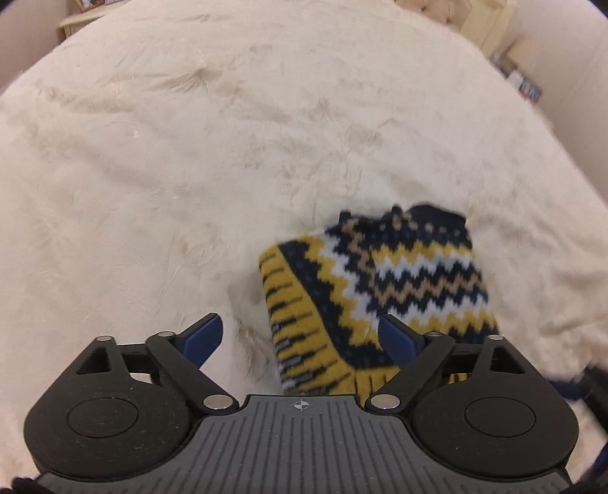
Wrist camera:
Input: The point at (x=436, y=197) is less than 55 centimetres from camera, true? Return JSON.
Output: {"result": true}
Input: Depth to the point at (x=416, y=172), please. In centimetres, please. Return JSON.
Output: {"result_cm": 34.8}
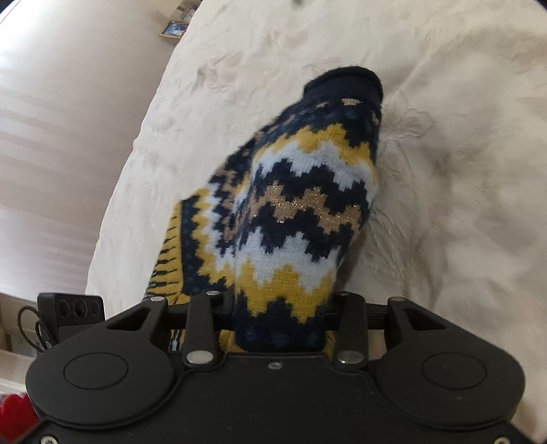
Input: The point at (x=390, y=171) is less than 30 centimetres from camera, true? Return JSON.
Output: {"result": true}
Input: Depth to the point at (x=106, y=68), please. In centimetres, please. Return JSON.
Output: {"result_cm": 108.1}
